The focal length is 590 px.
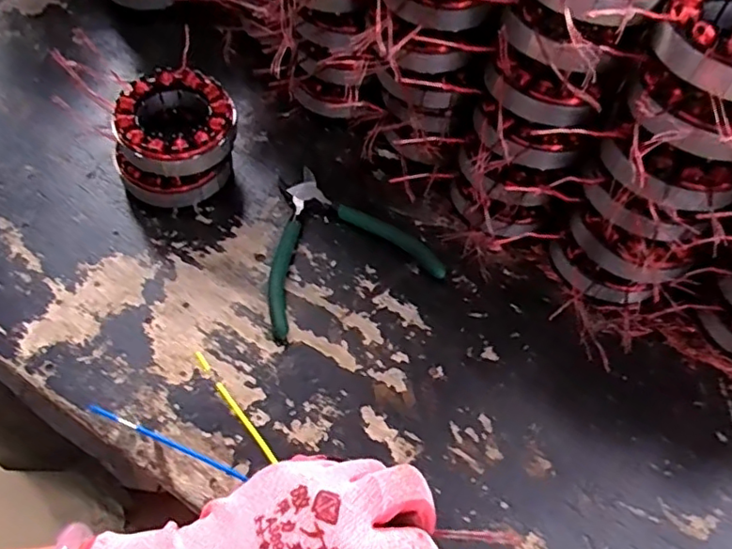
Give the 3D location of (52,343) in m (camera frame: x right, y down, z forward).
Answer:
(-0.214, 0.048, 0.387)

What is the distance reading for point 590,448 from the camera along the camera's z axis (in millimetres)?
382

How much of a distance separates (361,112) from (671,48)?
253mm

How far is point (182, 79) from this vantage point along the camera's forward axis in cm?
45.2

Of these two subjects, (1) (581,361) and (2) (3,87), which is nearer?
(1) (581,361)

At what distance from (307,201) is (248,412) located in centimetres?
17.6

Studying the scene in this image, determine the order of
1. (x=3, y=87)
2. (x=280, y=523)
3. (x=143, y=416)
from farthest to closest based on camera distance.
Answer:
(x=3, y=87) > (x=143, y=416) > (x=280, y=523)

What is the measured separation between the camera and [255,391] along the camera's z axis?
15.02 inches

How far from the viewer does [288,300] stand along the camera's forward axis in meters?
0.426

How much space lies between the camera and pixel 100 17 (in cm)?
55.4

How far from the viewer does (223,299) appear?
420 mm

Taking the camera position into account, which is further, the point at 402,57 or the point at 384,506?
the point at 402,57

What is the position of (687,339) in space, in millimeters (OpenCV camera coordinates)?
(231, 49, 431)

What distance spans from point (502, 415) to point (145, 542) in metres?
0.234

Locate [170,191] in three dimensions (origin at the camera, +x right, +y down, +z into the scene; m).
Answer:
(-0.151, -0.062, 0.447)

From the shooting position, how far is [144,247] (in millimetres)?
444

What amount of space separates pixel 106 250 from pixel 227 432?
0.576ft

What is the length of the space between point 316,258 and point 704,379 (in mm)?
288

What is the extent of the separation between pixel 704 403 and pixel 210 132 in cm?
39.1

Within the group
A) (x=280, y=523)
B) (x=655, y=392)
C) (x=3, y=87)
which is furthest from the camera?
(x=3, y=87)

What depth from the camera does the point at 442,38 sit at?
400 millimetres

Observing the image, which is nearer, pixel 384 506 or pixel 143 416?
pixel 384 506

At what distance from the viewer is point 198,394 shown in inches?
14.81
